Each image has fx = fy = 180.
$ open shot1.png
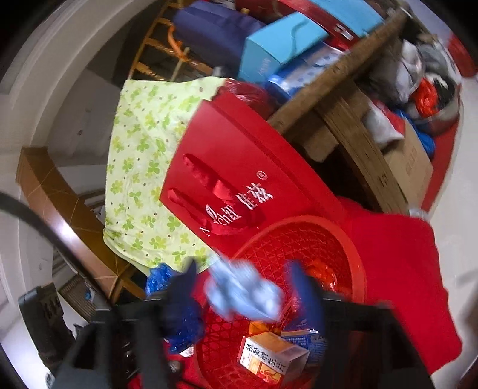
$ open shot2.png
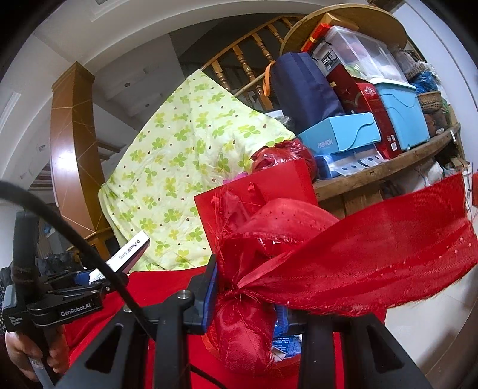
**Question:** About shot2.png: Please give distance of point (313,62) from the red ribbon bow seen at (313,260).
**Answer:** 82.5 centimetres

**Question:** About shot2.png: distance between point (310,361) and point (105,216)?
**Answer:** The distance is about 159.1 centimetres.

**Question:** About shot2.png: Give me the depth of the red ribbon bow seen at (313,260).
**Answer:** The camera is 7.2 centimetres from the red ribbon bow seen at (313,260).

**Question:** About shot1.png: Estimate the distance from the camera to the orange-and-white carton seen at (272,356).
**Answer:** Roughly 16.2 centimetres from the viewpoint.

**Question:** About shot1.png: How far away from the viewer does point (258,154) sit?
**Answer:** Depth: 24.0 centimetres.

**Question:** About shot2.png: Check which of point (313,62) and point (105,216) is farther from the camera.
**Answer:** Point (105,216) is the more distant one.

